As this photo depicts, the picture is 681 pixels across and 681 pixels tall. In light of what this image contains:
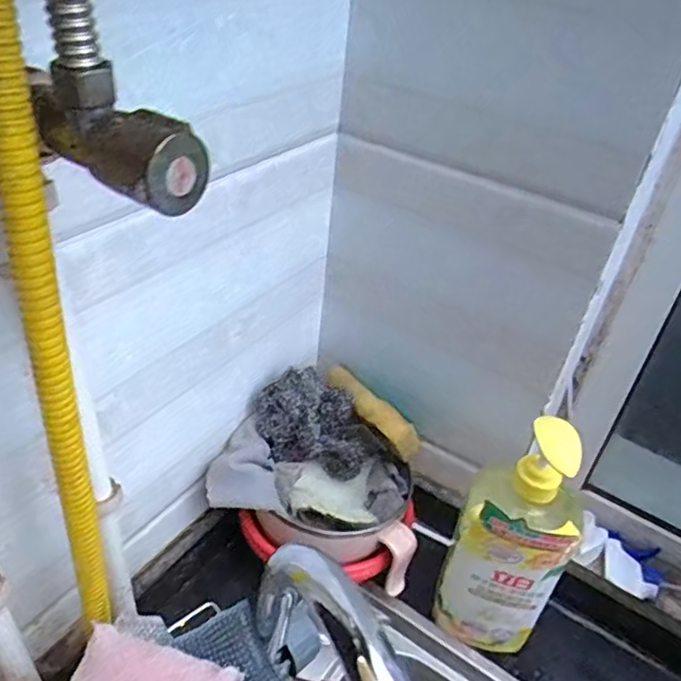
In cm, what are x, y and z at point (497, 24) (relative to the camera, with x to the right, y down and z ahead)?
(11.3, -22.7, 45.0)

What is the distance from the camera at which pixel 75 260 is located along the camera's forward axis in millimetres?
380

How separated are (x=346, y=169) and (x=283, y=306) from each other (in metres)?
0.14

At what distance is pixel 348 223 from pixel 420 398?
0.645ft

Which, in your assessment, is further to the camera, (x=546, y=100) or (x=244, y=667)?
(x=546, y=100)

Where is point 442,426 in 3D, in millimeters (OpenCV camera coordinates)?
(106, 89, 649)

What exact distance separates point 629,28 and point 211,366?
399 mm

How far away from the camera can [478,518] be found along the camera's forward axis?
0.51 metres

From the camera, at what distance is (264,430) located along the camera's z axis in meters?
0.61

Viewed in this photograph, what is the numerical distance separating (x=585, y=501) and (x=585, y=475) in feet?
0.12

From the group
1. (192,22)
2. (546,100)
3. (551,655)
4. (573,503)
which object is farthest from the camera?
(573,503)

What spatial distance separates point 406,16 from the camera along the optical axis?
47.9cm

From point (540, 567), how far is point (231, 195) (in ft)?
1.26

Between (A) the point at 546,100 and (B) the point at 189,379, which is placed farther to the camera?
(B) the point at 189,379

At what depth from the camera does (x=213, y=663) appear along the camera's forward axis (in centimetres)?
39.6

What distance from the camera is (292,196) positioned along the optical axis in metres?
0.54

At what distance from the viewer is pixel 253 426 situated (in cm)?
61.1

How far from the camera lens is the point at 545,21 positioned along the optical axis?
16.81 inches

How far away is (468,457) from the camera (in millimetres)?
649

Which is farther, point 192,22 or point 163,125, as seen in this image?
point 192,22

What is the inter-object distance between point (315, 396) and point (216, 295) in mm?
152

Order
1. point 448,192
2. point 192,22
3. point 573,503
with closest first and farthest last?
point 192,22 → point 448,192 → point 573,503

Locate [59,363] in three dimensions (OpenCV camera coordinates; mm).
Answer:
(-135, 11, 301)
